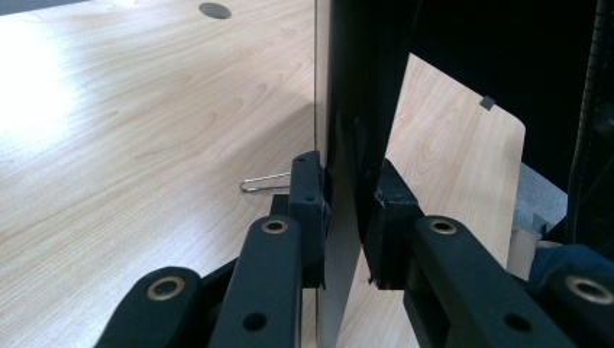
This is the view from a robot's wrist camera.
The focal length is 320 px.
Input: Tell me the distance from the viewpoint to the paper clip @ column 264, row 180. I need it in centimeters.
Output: 31.2 centimetres
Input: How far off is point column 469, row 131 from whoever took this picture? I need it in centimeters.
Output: 49.4 centimetres
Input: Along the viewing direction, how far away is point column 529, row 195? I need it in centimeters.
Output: 157.0 centimetres
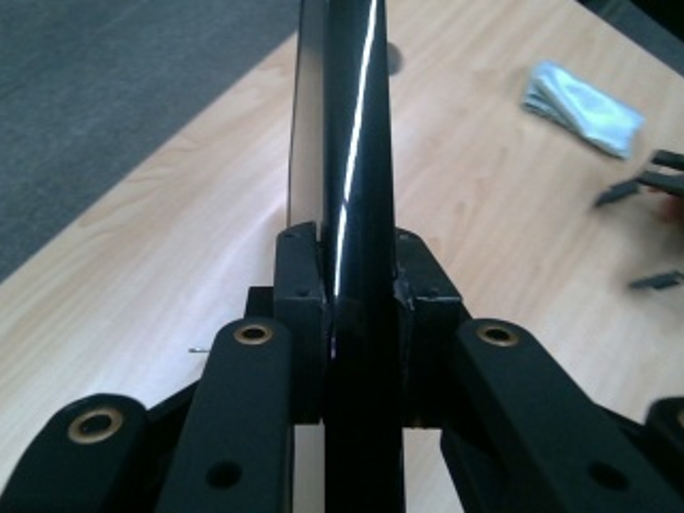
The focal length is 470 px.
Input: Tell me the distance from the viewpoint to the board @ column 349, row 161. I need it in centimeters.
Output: 9.5 centimetres
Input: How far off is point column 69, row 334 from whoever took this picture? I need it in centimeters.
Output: 35.5 centimetres
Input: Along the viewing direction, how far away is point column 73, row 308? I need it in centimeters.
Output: 36.1 centimetres
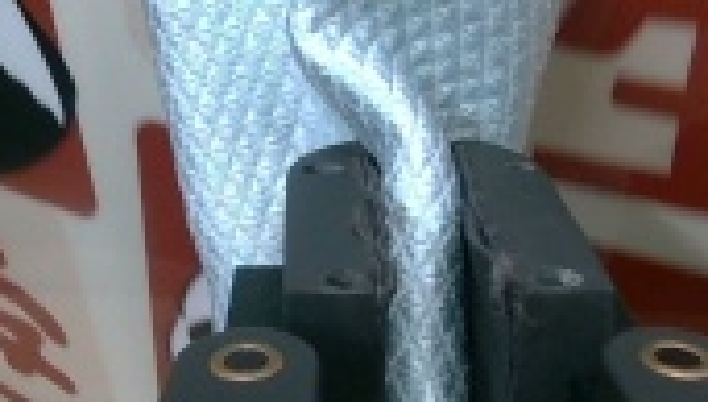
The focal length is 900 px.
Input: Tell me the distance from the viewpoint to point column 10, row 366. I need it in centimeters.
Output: 26.2 centimetres
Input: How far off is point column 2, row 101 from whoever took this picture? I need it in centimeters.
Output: 18.8 centimetres
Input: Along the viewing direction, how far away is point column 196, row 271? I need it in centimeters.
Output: 18.9 centimetres
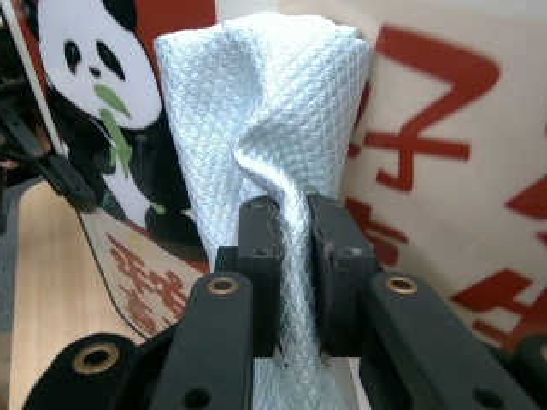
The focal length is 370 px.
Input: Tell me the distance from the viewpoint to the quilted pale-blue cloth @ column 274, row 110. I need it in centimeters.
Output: 8.5 centimetres
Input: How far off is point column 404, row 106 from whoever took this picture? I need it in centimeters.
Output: 9.6 centimetres
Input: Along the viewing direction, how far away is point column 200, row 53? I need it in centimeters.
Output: 9.3 centimetres
